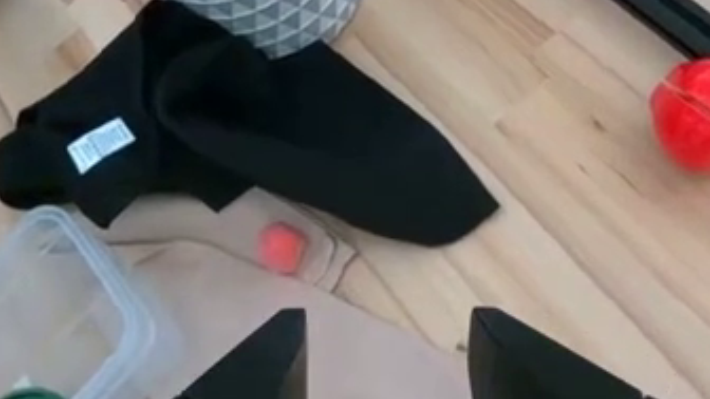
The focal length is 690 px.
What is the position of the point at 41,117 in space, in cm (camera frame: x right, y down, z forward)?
(-23.0, -6.0, 49.6)

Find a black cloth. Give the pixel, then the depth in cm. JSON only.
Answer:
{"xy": [277, 140], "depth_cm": 43.7}

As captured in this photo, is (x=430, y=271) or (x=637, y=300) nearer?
(x=637, y=300)

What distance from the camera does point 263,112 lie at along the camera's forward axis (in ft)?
1.47

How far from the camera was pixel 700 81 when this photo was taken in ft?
1.20

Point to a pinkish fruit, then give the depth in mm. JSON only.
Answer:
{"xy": [279, 248], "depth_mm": 440}

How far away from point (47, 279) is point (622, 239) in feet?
1.23

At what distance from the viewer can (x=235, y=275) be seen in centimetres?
45.5

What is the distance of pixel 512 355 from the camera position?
0.09 m

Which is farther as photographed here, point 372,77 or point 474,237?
point 372,77

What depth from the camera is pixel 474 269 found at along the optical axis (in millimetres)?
413

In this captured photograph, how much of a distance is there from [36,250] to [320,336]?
198 mm

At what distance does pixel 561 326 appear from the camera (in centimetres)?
38.7

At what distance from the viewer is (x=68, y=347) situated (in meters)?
0.47

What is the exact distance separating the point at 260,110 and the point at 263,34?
2.01 inches

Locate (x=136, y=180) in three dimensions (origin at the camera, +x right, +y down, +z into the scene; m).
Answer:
(-0.142, -0.012, 0.442)

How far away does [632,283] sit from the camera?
0.38 m

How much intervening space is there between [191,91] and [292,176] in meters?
0.08

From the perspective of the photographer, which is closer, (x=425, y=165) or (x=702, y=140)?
(x=702, y=140)
